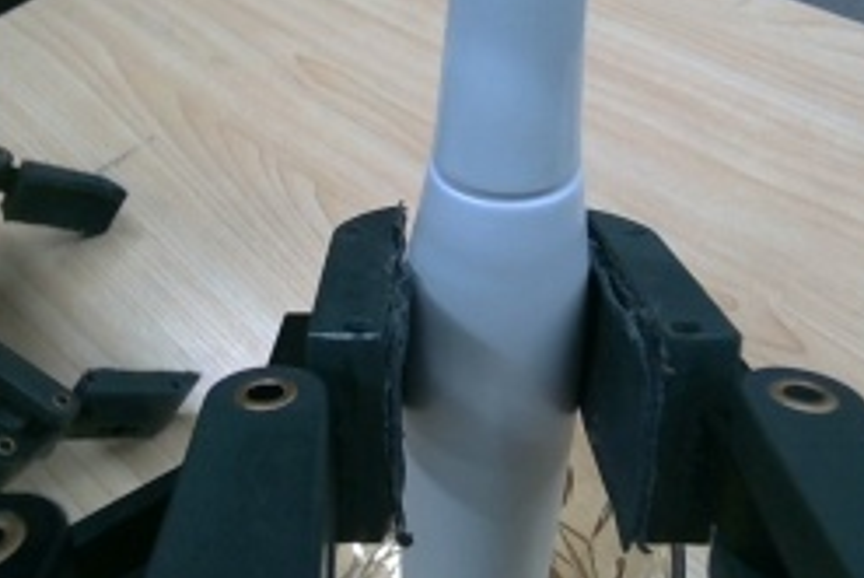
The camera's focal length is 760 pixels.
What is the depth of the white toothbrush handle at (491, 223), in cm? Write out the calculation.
Real size ~ 1.9 cm
Endpoints: (415, 222), (586, 226)
Size in pixels = sqrt((586 - 415)**2 + (226 - 222)**2) = 171 px
Distance = focal length * real size / size in pixels = 760 * 1.9 / 171 = 8.4 cm
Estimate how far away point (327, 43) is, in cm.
37.9
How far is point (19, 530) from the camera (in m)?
0.06
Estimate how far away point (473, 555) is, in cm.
10.6
